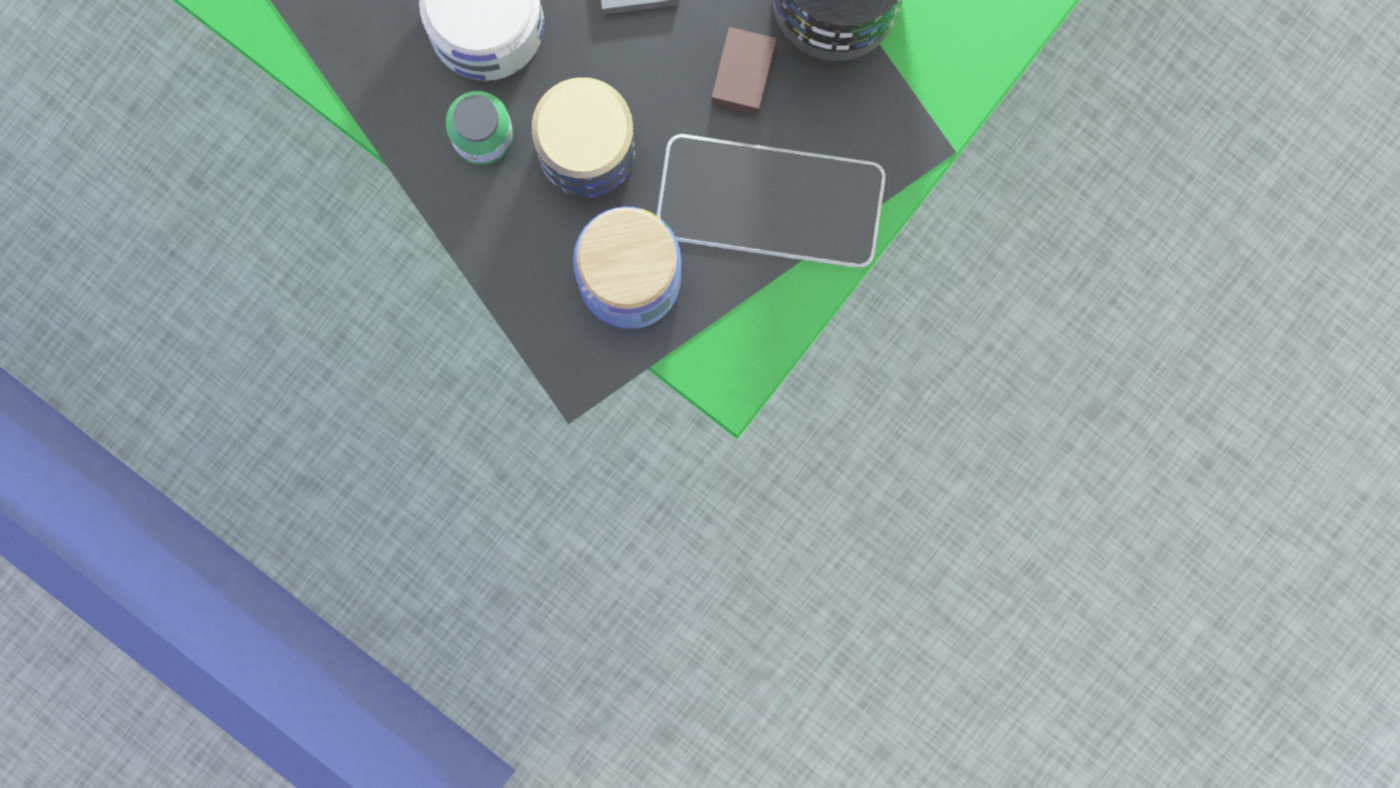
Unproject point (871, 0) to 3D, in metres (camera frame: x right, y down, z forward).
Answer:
(0.107, -0.246, 2.429)

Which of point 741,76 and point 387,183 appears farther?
point 387,183

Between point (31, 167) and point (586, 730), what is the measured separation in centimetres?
69.5

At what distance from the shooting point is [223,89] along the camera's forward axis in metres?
3.427

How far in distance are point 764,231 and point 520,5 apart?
0.237 meters

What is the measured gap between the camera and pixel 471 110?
257.3 cm

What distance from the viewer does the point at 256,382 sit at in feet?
11.192

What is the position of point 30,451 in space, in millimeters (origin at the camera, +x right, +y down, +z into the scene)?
(-477, 41, 2771)

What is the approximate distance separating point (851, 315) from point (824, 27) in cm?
90.5

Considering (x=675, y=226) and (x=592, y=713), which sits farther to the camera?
(x=592, y=713)

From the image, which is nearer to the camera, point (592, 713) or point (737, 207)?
point (737, 207)

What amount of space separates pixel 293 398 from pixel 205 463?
96 millimetres

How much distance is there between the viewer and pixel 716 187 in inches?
104.31

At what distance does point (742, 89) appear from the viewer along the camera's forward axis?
2628 millimetres

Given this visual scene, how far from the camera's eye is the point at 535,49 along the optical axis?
104.21 inches

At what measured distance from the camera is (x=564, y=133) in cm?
253.7

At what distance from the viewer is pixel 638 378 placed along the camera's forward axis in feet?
11.197
